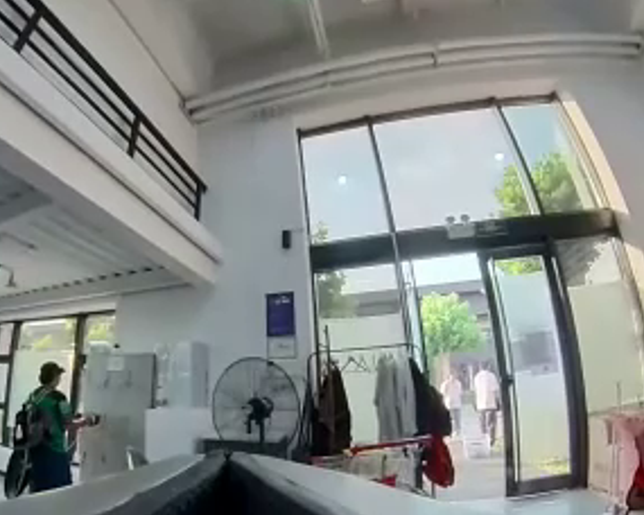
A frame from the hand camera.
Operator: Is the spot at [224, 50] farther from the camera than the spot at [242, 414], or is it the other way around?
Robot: Farther: the spot at [224, 50]
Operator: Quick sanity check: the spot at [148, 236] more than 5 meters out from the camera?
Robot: Nope
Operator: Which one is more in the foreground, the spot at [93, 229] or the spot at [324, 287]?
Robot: Going with the spot at [93, 229].
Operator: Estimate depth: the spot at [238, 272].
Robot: It's 3.9 meters away.
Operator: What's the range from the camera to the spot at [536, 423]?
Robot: Roughly 3.1 meters.
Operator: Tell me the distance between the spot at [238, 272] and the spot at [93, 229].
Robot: That's roughly 1.7 meters.
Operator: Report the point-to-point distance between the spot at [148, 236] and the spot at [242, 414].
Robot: ~2.0 meters
